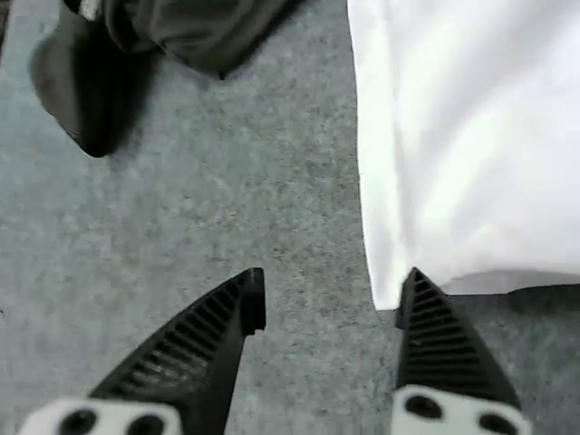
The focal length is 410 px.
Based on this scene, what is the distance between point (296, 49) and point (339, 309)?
0.136m

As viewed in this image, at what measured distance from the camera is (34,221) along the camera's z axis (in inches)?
13.93

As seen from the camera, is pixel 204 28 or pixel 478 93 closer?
pixel 478 93

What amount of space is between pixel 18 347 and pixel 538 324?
1.246 feet

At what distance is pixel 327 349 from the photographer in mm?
196

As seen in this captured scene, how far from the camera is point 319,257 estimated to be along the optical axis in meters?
0.202

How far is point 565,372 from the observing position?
14.5 centimetres

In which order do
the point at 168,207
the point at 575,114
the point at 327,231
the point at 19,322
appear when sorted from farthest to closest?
the point at 19,322, the point at 168,207, the point at 327,231, the point at 575,114

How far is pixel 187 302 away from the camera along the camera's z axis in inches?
9.73

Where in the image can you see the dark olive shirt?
(137, 46)

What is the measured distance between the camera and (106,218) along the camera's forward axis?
29.9 centimetres

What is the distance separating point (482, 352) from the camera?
9.3cm

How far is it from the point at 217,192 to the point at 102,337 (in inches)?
5.46

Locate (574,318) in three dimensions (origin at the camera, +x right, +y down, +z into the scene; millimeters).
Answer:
(104, 37, 145)

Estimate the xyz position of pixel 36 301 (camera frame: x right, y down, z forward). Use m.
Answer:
(-0.198, 0.072, 0.340)

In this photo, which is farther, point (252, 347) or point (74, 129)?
point (74, 129)

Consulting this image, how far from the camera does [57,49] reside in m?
0.279

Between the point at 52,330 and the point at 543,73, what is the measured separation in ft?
1.161
